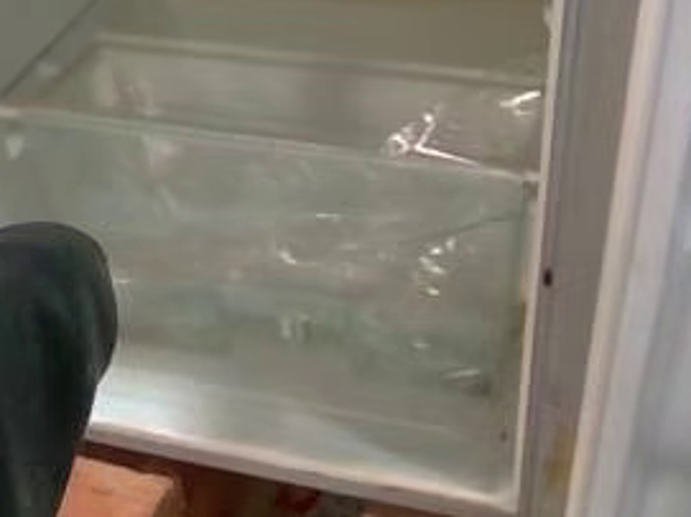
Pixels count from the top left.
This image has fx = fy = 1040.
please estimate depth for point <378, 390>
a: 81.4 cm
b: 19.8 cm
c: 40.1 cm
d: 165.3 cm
a
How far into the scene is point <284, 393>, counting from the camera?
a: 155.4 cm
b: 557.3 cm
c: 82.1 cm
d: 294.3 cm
c
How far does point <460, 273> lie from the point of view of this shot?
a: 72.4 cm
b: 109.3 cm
a
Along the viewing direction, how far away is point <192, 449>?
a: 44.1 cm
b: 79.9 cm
b
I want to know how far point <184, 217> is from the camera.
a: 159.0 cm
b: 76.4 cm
b
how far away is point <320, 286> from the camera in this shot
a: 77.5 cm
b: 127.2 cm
a
